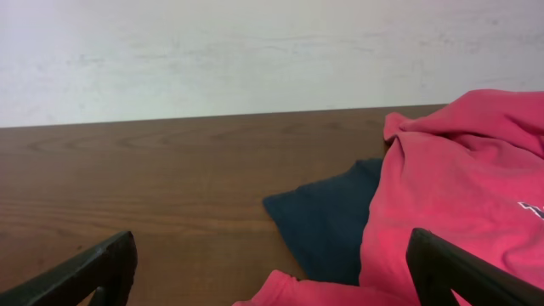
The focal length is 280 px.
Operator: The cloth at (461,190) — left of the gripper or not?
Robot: No
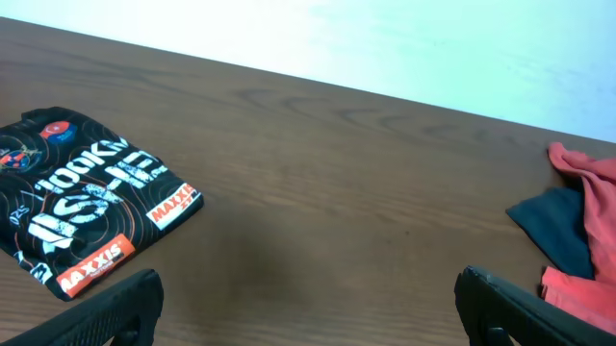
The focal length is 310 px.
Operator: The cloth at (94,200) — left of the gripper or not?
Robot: Yes
